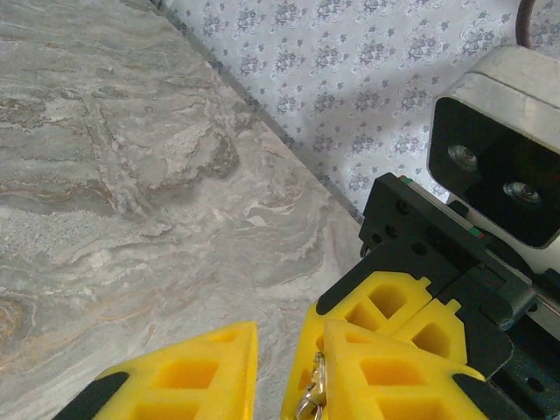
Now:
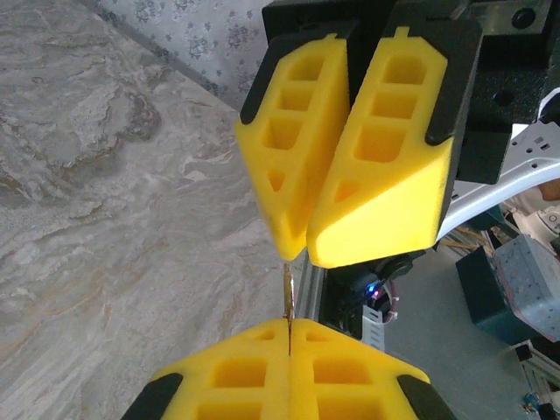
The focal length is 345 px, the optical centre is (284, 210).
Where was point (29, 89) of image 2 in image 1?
[140, 116]
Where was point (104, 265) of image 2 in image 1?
[159, 286]
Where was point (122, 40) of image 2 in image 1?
[223, 87]
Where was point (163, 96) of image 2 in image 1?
[245, 142]
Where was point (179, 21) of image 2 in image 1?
[276, 79]
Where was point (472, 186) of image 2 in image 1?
hidden
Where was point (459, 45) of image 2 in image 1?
moved
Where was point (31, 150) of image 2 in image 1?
[128, 168]
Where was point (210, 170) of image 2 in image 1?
[271, 218]
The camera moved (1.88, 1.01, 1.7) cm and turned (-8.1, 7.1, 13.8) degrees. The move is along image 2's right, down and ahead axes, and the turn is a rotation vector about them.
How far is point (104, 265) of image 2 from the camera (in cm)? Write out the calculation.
Match in image 1: (159, 286)
Lens distortion: small
Corrected for the turn = (159, 286) rotated by (8.1, -7.1, -13.8) degrees = (130, 272)
Disparity in x = 130 - 104 = 26 px
Pixels from centre = 130 - 284 = -154 px
Depth = (focal length * move right - pixels from centre * move ahead) / disparity = (345 * 1.88 - (-154) * 1.7) / 26 = (648.6 - (-261.8)) / 26 = 910.4 / 26 = 35.0 cm
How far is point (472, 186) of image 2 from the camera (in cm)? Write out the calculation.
Match in image 1: hidden, so can't triangulate
Depth by eye ~ 40.3 cm
